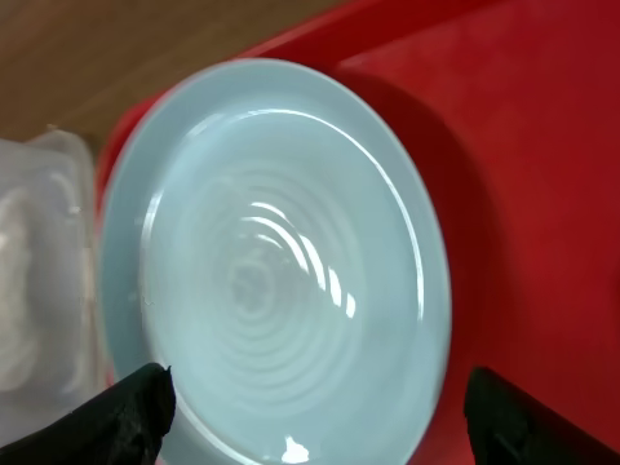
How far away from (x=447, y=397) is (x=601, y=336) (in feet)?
0.168

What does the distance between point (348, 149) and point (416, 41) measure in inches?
1.77

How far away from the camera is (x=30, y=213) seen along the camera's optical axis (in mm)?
264

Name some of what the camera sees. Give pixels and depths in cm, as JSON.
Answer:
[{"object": "plate", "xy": [282, 258], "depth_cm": 17.8}]

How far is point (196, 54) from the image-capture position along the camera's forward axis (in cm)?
21.4

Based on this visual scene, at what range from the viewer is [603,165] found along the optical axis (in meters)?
0.118

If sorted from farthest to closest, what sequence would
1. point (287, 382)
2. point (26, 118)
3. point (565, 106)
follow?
1. point (26, 118)
2. point (287, 382)
3. point (565, 106)

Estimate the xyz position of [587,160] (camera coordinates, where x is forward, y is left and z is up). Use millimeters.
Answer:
(120, -81, 21)

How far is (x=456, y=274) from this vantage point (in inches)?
5.53

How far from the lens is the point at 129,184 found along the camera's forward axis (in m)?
0.214

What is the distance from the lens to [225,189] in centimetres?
19.6

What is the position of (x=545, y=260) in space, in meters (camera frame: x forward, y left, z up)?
(0.126, -0.072, -0.008)

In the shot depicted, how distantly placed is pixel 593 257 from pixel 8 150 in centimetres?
27.8

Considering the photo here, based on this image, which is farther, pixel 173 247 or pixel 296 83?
pixel 173 247

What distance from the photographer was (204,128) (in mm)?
196

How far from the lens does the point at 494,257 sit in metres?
0.134

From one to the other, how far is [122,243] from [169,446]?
10.4 centimetres

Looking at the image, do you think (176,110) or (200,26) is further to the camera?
(200,26)
